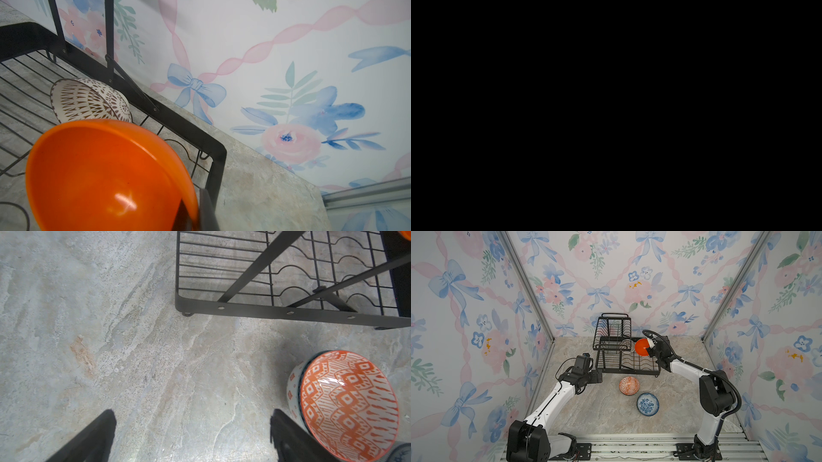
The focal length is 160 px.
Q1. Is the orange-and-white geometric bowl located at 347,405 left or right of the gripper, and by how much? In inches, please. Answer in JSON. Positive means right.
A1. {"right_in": 8.5}

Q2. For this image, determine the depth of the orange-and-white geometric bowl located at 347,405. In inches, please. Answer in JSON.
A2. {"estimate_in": 8.9}

